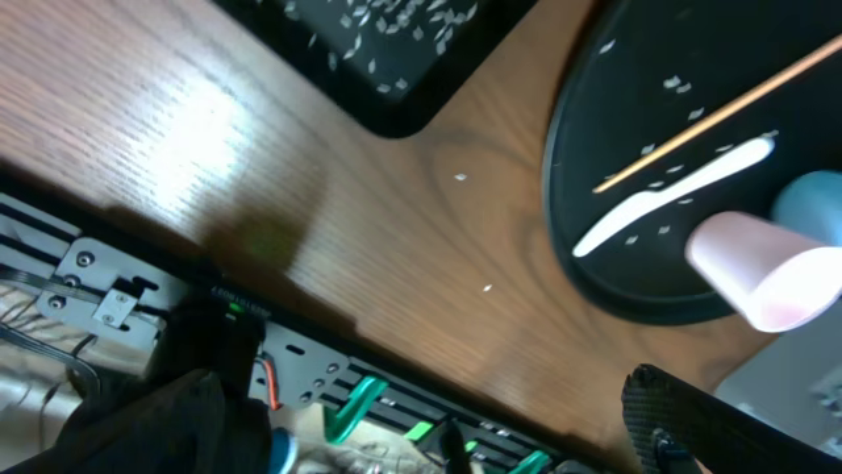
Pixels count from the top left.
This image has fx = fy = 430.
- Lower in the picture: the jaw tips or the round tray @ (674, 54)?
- the jaw tips
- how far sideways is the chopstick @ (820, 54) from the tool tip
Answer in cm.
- 29.3cm to the right
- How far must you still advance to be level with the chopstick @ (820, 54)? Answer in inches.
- approximately 10.7in
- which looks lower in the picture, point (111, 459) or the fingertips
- point (111, 459)
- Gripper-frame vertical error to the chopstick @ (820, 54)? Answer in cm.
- 5.6cm up
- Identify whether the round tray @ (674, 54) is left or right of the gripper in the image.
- right
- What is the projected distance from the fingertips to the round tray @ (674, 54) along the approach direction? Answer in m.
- approximately 0.248m
